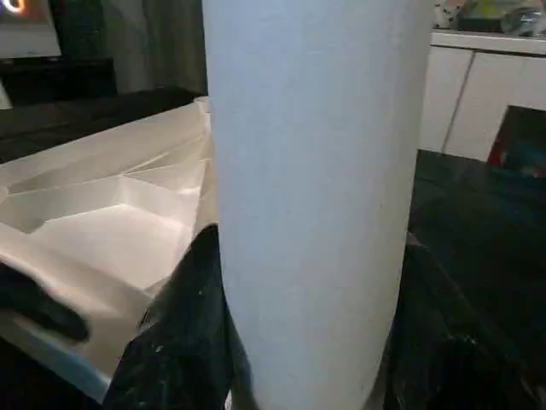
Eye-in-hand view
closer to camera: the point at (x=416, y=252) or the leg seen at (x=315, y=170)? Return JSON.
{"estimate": "leg seen at (x=315, y=170)"}
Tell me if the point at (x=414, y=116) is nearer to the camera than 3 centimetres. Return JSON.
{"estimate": false}
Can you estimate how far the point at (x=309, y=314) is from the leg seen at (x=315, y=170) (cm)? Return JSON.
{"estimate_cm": 2.9}
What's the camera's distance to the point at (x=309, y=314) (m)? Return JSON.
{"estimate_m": 0.066}
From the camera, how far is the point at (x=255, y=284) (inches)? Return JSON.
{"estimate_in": 2.6}
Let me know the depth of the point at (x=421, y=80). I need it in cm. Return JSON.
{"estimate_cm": 6.0}
